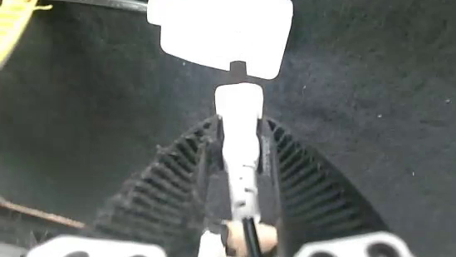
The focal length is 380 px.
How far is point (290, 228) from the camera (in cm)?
8.5
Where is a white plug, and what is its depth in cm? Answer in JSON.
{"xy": [214, 23], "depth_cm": 14.2}
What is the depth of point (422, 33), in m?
0.157
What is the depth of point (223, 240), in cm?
24.5
